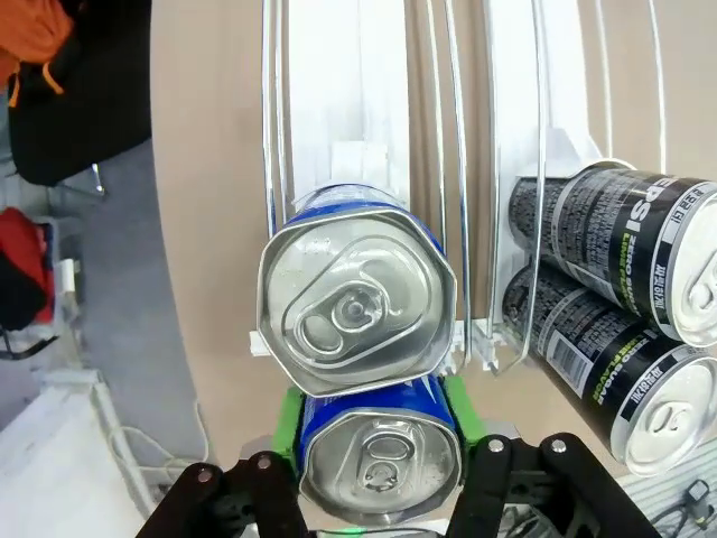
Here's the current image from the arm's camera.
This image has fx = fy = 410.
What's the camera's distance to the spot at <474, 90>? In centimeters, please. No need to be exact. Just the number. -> 22
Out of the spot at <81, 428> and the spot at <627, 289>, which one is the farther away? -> spot at <81, 428>
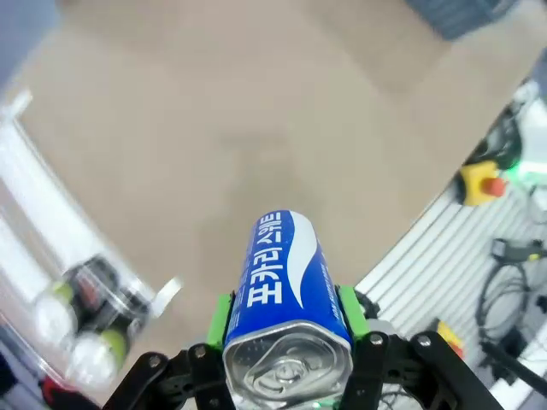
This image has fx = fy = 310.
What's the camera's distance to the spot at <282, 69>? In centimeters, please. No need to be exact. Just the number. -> 36
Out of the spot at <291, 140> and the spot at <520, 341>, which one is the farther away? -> spot at <520, 341>
